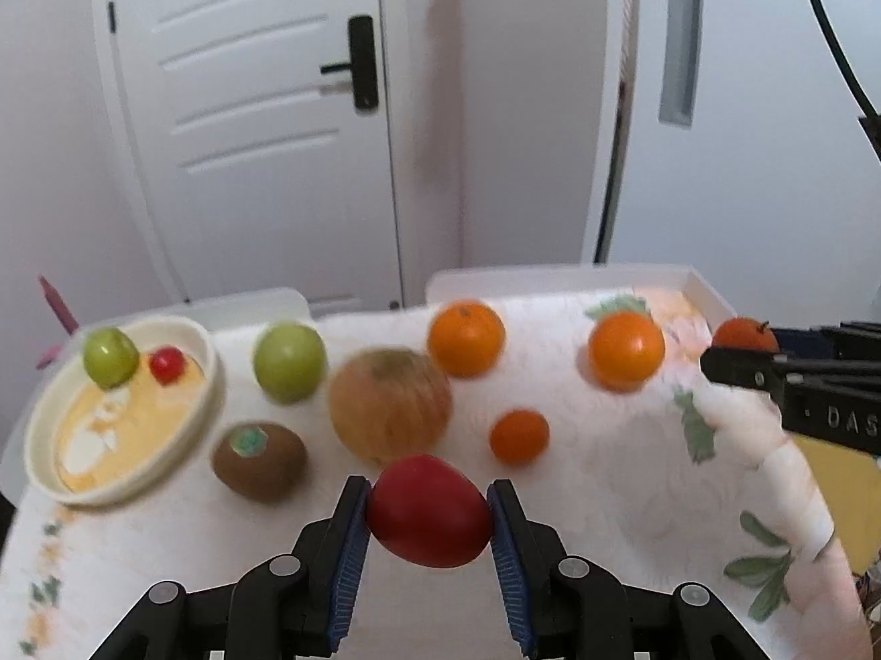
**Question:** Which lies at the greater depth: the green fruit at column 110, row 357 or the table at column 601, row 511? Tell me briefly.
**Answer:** The green fruit is the farther one.

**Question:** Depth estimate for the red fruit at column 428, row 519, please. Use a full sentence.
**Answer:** The camera is 10.3 centimetres from the red fruit at column 428, row 519.

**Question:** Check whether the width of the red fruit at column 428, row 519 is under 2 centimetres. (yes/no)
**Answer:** no

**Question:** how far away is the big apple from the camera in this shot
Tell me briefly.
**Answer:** About 20.8 centimetres from the camera.

